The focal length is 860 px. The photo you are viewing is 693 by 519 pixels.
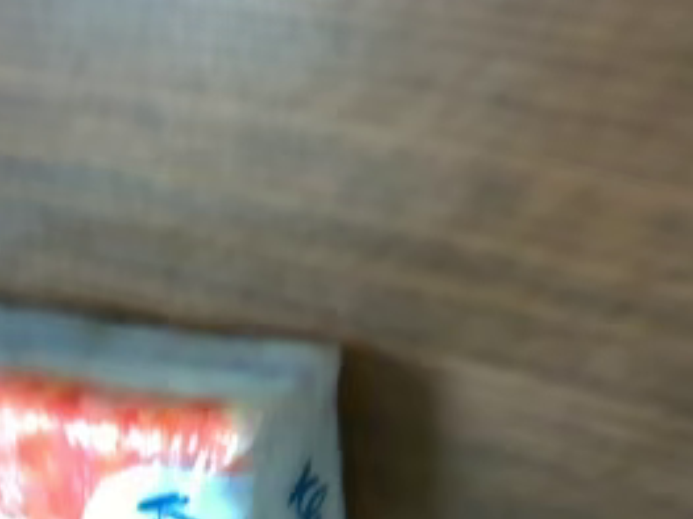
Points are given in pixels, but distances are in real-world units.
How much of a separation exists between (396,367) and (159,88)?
0.166 ft

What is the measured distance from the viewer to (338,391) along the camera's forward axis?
12.3cm

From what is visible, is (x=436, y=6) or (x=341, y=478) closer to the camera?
(x=436, y=6)

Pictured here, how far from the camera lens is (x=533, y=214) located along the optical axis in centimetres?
10.5

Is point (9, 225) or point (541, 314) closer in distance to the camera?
point (541, 314)

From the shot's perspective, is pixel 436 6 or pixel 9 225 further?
pixel 9 225

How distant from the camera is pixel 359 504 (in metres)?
0.127

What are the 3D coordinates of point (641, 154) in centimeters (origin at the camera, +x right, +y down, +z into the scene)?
(3.4, -1.2, 9.8)

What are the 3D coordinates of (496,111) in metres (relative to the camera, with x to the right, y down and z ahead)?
(0.018, -0.018, 0.103)

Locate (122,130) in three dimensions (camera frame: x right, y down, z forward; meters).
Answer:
(-0.032, -0.018, 0.122)

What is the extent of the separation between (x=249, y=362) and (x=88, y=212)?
35 mm

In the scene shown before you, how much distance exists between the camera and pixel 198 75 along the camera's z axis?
0.115 metres

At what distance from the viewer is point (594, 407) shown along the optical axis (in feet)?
0.360

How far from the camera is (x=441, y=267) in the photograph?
0.111 meters

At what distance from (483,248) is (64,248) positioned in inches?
2.60

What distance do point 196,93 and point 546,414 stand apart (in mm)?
64

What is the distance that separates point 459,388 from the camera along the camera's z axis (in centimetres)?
11.6

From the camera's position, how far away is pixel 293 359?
0.120 metres

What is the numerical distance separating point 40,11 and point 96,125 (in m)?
0.017

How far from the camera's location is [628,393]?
0.107 metres

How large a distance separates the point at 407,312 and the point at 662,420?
0.035 m
